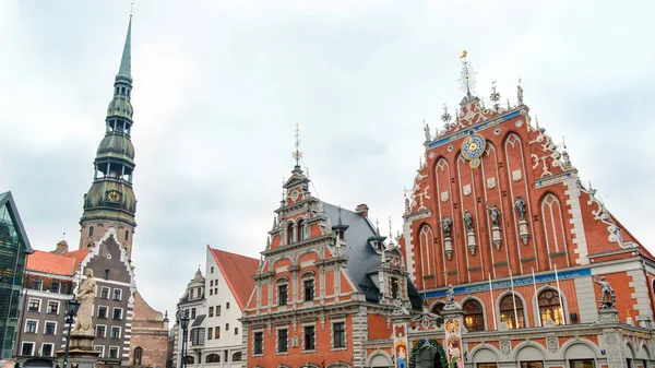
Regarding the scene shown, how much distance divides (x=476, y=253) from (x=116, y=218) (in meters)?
57.2

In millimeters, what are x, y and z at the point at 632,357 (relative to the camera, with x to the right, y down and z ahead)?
(12892, 7334, 23703)

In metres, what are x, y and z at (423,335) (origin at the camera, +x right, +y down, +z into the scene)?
(4.88, 7.75, 28.66)

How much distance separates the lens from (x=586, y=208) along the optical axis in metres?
29.3

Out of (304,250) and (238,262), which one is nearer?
(304,250)

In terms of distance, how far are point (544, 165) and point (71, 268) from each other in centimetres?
4092

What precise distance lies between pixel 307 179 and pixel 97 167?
50.6 m

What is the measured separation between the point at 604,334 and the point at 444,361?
751 cm

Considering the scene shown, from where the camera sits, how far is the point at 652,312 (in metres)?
26.8

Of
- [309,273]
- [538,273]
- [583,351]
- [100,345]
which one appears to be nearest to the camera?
[583,351]

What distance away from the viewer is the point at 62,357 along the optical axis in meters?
25.2

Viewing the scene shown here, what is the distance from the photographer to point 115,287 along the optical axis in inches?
2046

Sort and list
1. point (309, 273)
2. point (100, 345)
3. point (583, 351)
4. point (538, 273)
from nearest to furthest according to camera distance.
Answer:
point (583, 351) < point (538, 273) < point (309, 273) < point (100, 345)

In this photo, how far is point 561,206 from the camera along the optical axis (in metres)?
30.0

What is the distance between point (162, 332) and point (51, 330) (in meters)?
18.9

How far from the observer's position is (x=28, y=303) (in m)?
45.9

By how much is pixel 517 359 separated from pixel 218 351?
86.9 ft

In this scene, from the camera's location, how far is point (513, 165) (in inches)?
1284

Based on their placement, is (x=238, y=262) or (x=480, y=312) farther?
(x=238, y=262)

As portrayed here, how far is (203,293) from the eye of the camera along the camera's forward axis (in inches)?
1916

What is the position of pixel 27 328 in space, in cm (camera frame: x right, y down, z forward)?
(-2425, 1166, 4541)

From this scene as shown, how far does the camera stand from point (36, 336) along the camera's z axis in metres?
45.8

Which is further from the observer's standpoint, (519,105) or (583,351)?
(519,105)
